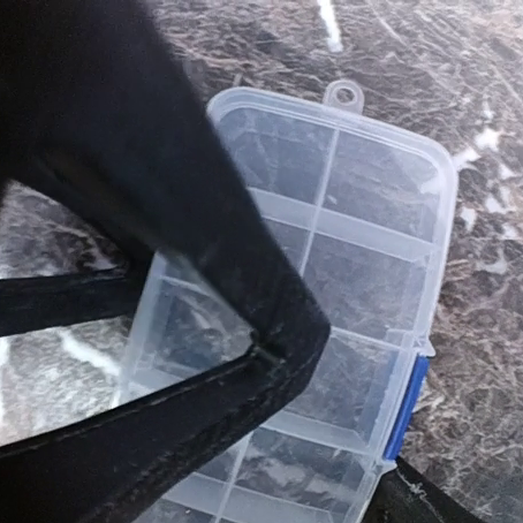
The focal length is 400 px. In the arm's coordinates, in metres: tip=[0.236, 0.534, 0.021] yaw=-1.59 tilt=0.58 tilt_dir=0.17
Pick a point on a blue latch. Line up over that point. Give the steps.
Blue latch: pixel (407, 403)
Going straight down, the gripper lands at: (214, 467)
Error right in the picture ≈ 0.046 m
Error up in the picture ≈ 0.022 m
Picture right, in the arm's axes = (cos(yaw), sin(yaw)) = (cos(-1.59), sin(-1.59)) = (-0.019, -1.000)
Picture up, in the arm's axes = (-sin(yaw), cos(yaw)) = (1.000, -0.019)
Move = error right * picture right + error up * picture up = 0.046 * (-0.019, -1.000) + 0.022 * (1.000, -0.019) = (0.021, -0.046) m
Goal = tip + move = (0.236, 0.534) + (0.021, -0.046) = (0.257, 0.488) m
Distance to move = sqrt(0.021^2 + (-0.046)^2) = 0.051 m
Lined up already (within 0.02 m)? 0.051 >= 0.02, so no
